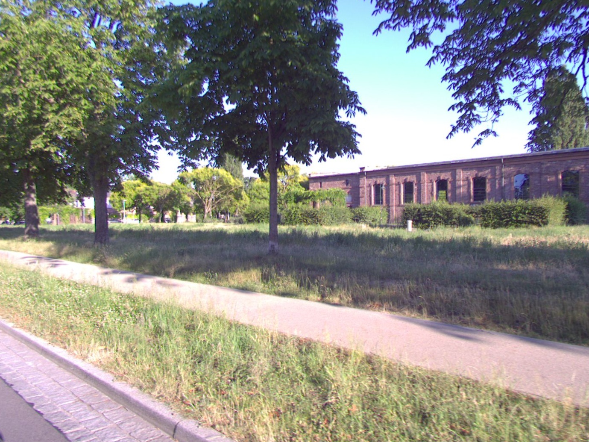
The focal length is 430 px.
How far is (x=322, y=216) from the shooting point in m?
40.8

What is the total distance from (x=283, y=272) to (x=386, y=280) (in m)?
2.42

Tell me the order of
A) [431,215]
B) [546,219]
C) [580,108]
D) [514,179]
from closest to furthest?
1. [580,108]
2. [546,219]
3. [431,215]
4. [514,179]

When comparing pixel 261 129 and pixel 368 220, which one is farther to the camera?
pixel 368 220

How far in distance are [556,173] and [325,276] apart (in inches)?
1550

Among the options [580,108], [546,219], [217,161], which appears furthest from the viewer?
[546,219]

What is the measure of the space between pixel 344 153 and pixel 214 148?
197 inches

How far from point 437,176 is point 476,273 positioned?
4199 centimetres

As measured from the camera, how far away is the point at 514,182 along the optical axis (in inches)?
1655

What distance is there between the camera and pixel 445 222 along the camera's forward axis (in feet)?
106

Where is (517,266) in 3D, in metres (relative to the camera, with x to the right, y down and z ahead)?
(5.13, 1.01, 9.58)

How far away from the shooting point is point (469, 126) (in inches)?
327

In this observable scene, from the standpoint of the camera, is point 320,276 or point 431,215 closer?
point 320,276

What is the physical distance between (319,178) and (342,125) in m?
51.1

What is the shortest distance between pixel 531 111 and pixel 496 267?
3.88 m

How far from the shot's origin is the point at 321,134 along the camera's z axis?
9086mm

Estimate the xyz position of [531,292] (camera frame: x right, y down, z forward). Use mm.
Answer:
(3367, 982, 5917)

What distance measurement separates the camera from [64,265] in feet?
44.6

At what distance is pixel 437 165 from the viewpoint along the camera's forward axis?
4716 cm

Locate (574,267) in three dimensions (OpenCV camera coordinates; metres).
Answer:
(5.97, 0.97, 8.81)

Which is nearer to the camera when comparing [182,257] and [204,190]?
[182,257]

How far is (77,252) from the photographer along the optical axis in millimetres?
16191

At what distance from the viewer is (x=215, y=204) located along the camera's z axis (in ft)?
227
